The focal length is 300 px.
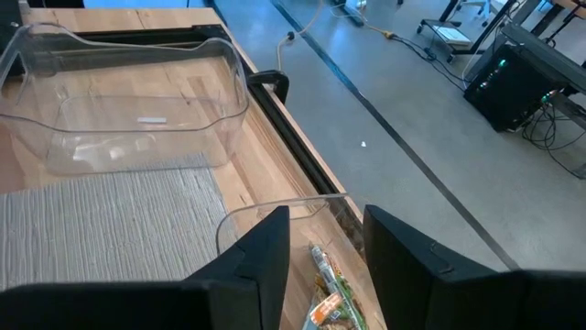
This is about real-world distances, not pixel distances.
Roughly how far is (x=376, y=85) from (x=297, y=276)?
7.105 feet

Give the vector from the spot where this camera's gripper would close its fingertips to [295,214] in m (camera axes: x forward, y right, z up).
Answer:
(0.310, -0.015, -0.050)

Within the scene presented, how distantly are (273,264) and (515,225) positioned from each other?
2.171m

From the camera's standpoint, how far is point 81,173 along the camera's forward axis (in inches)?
14.52

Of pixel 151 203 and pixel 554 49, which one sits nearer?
pixel 151 203

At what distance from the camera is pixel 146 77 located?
1.650 ft

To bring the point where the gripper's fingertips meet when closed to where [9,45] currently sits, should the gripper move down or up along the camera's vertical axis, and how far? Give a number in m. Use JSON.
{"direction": "up", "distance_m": 0.159}

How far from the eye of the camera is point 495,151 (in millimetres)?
2189

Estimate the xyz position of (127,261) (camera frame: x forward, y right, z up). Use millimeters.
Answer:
(323, -187, -105)

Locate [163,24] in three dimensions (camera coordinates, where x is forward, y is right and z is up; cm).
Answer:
(60.2, -27.6, 28.9)

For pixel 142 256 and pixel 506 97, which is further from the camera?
pixel 506 97

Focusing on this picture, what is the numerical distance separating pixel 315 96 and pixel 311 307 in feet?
5.868

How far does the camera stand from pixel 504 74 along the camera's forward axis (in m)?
2.260

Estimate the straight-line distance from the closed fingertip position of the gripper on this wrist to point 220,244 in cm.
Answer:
28.6

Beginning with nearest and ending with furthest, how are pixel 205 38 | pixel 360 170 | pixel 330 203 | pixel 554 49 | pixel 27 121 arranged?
pixel 27 121 → pixel 330 203 → pixel 205 38 → pixel 360 170 → pixel 554 49

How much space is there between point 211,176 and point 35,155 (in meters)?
0.207

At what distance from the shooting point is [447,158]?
6.538ft

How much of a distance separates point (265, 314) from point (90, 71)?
561 millimetres

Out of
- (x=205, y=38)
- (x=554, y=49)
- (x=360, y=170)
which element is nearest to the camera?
(x=205, y=38)

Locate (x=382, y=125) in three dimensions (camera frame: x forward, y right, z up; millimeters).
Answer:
(2019, 568, 278)

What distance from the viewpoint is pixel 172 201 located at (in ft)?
1.246

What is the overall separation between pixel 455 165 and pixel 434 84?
0.935 meters

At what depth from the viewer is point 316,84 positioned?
2.096 meters

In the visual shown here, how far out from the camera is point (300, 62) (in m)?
2.218

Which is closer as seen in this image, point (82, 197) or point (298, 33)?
point (82, 197)

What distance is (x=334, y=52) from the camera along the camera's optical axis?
244.9 centimetres

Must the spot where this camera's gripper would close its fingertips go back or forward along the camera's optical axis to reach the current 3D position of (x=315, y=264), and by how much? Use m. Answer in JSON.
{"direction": "forward", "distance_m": 0.273}
